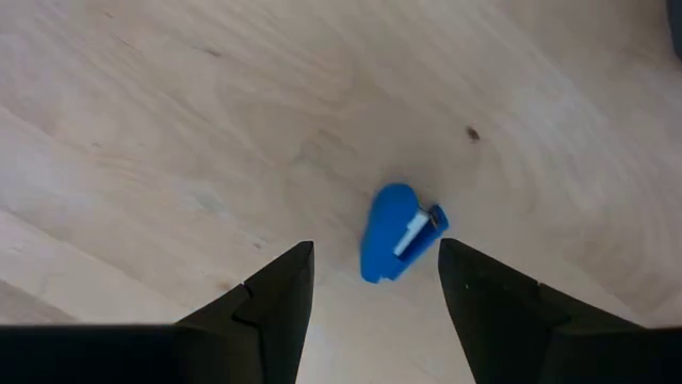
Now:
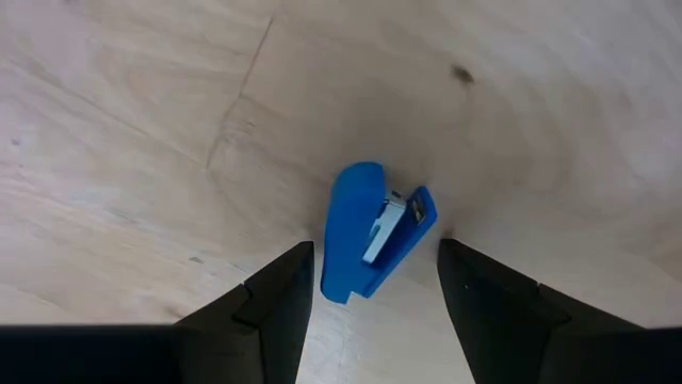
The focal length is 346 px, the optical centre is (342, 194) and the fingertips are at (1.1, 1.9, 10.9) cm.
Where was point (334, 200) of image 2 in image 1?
[374, 208]
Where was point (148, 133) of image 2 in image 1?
[245, 147]
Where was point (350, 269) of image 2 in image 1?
[382, 258]
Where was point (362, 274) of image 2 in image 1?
[391, 263]
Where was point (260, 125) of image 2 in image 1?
[328, 150]
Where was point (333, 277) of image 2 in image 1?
[369, 264]
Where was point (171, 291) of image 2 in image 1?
[227, 270]
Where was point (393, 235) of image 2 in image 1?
[417, 237]
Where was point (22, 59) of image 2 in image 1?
[167, 87]
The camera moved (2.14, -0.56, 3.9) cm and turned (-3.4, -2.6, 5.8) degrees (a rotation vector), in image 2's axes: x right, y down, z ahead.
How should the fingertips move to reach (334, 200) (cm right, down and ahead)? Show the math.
Match in image 1: (374, 208)
Lens distortion: small
Corrected for the turn = (374, 208) rotated by (3.4, 2.6, -5.8) degrees = (390, 183)
Shift in x = 390 − 334 = 56 px
Pixels from centre = 390 − 342 = 48 px
Depth = (focal length × move right − pixels from centre × move ahead) / shift = (346 × 2.14 − 48 × 3.9) / 56 = (740.44 − 187.2) / 56 = 553.24 / 56 = 9.9 cm
Right of the camera = (x − centre x) × depth / focal length = (334 − 342) × 9.9 / 346 = -0.2 cm
Down from the camera = (y − centre y) × depth / focal length = (200 − 194) × 9.9 / 346 = 0.2 cm
Offset = (right, down, depth) − fingertips = (-0.2, 0.2, 9.9) − (1.1, 1.9, 10.9) = (-1.3, -1.7, -1.0) cm
If I closed now, would that point be between the fingertips? no
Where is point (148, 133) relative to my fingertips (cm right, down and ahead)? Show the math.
Match in image 1: (245, 147)
Lens distortion: small
Corrected for the turn = (245, 147) rotated by (3.4, 2.6, -5.8) degrees = (256, 136)
Shift in x = 256 − 148 = 108 px
Pixels from centre = 256 − 342 = -86 px
Depth = (focal length × move right − pixels from centre × move ahead) / shift = (346 × 2.14 − (-86) × 3.9) / 108 = (740.44 − (-335.4)) / 108 = 1075.84 / 108 = 10.0 cm
Right of the camera = (x − centre x) × depth / focal length = (148 − 342) × 10.0 / 346 = -5.6 cm
Down from the camera = (y − centre y) × depth / focal length = (133 − 194) × 10.0 / 346 = -1.8 cm
Offset = (right, down, depth) − fingertips = (-5.6, -1.8, 10.0) − (1.1, 1.9, 10.9) = (-6.7, -3.7, -0.9) cm
If I closed now, would that point be between the fingertips? no
